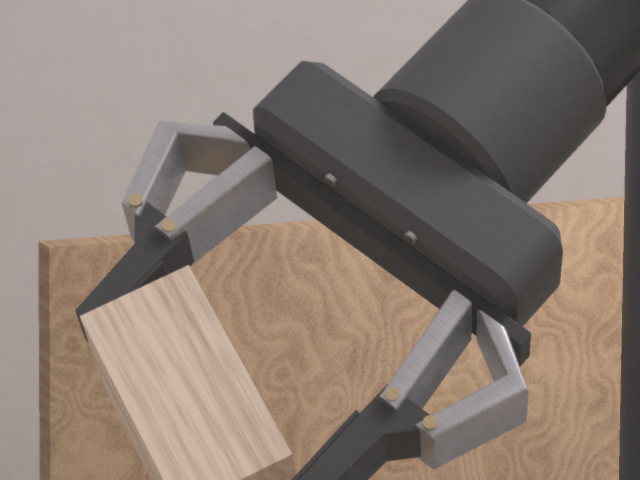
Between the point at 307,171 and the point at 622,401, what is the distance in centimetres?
29.3

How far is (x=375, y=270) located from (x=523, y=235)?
69.7cm

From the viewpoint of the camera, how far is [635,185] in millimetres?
898

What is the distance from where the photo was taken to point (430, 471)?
1.409 meters

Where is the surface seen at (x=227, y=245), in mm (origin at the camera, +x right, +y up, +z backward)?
(-58, -3, -1307)

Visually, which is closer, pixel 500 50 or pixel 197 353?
pixel 197 353

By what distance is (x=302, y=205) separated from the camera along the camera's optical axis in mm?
702

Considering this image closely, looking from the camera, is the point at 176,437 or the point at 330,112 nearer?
the point at 176,437

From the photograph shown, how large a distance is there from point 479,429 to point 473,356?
0.758 metres

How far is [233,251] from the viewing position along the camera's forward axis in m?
1.310

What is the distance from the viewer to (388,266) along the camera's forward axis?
0.687m

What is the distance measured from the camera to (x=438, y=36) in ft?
2.299

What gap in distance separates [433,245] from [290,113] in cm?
6.7

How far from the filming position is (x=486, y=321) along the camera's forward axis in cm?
65.7

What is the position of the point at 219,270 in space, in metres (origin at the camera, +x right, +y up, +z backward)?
(-0.063, -0.019, -1.308)

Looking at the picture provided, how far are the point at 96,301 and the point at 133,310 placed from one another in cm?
2.5

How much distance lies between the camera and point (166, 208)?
2.330ft

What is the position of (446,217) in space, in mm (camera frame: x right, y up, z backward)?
(40, 7, -668)

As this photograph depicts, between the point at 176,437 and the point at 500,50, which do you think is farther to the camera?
the point at 500,50

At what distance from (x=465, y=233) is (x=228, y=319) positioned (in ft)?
2.176

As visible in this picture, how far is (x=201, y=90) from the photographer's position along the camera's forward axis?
12.311 ft
